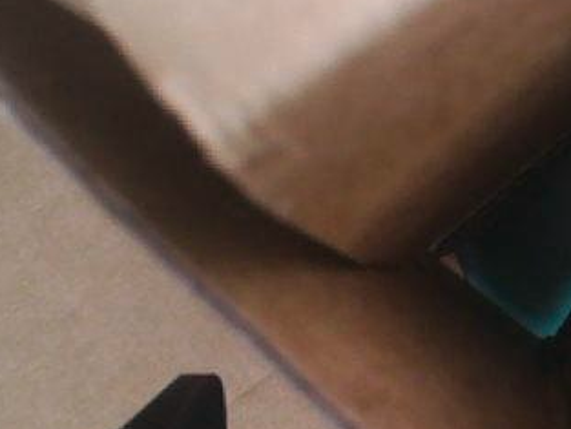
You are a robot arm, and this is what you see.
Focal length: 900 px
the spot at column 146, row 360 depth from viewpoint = 26 centimeters
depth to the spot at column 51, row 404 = 27 centimeters
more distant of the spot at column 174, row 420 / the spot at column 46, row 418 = the spot at column 46, row 418
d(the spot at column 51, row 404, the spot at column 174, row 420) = 18 centimeters
